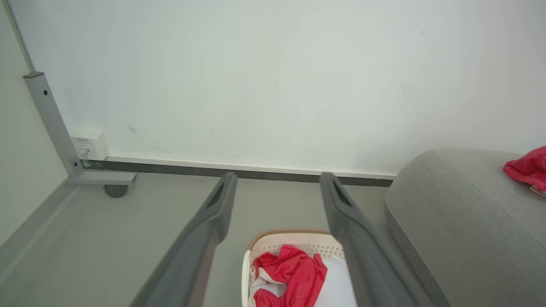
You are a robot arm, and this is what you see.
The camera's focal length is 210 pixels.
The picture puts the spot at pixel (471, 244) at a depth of 42 cm.
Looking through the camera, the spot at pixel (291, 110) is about 71 cm away.
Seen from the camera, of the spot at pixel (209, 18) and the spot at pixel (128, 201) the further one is the spot at pixel (128, 201).
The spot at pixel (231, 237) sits 63 cm from the camera.
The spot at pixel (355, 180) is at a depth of 92 cm.
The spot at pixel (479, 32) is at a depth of 60 cm.
